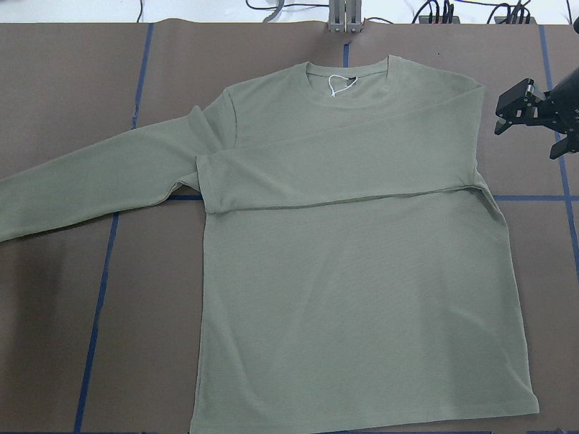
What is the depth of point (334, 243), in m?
0.861
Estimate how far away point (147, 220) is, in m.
0.880
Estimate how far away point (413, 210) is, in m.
0.886
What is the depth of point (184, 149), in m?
0.922
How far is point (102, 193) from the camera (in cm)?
89.5
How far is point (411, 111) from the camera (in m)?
0.964
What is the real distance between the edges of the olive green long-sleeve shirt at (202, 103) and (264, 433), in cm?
60.9
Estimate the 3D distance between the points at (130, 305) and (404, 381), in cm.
46.2
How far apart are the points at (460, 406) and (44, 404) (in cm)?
63.5
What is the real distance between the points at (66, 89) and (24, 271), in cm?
37.4
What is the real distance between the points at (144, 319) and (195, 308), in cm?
8.4
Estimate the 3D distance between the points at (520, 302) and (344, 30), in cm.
64.4
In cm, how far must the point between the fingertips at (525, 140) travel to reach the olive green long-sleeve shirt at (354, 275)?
34.1
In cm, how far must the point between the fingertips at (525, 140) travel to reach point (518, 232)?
20.8
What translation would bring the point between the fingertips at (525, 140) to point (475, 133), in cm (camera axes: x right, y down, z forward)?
-2.2, -6.3, 21.4
